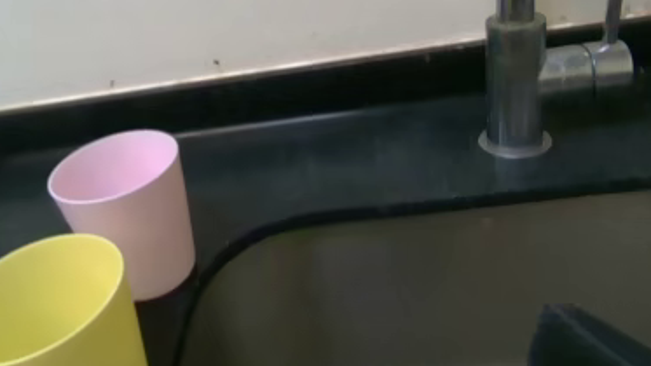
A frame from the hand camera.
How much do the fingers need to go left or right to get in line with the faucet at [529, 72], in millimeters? right: 178mm
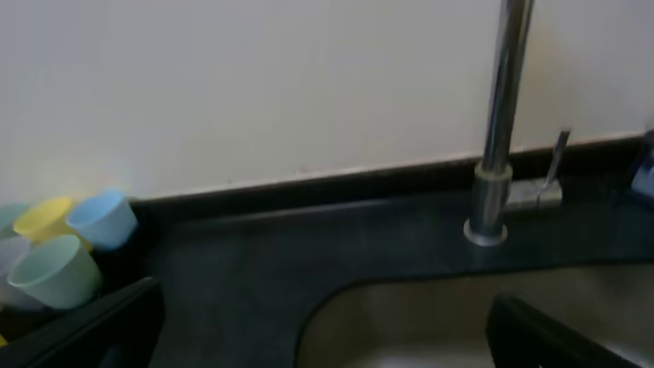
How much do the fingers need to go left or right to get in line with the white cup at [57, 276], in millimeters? left: 311mm
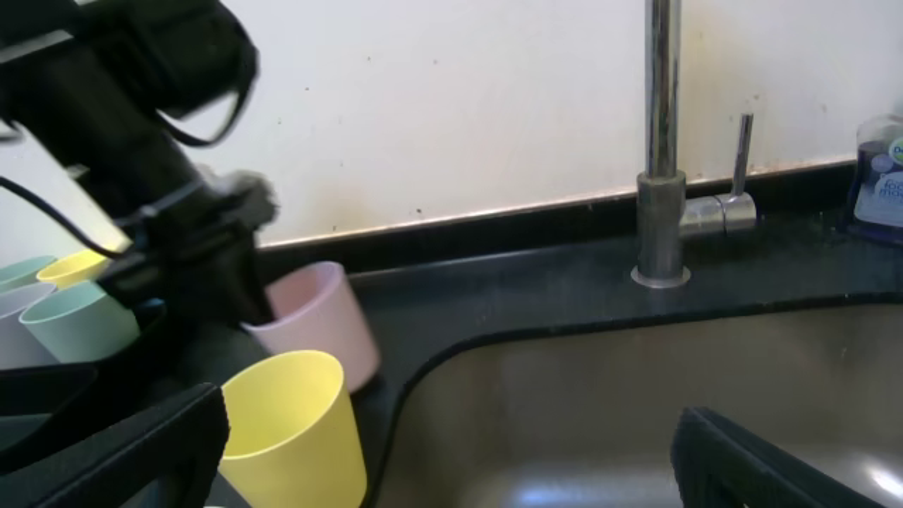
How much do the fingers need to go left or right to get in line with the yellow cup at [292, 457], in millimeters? left: 76mm
